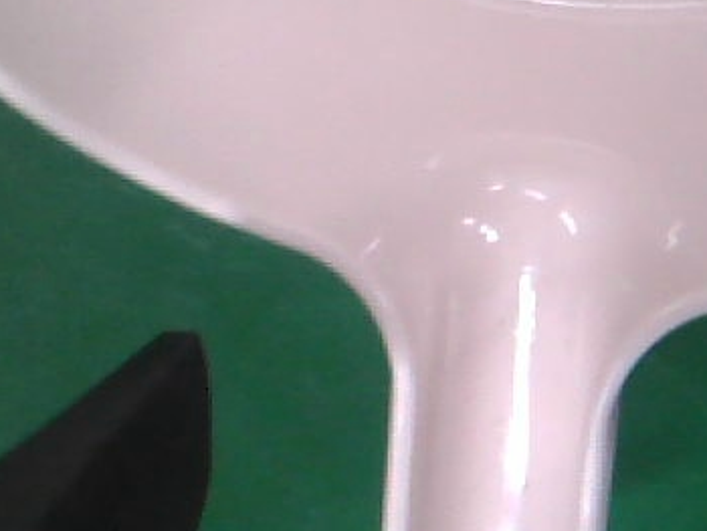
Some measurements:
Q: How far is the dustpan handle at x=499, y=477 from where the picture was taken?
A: around 0.13 m
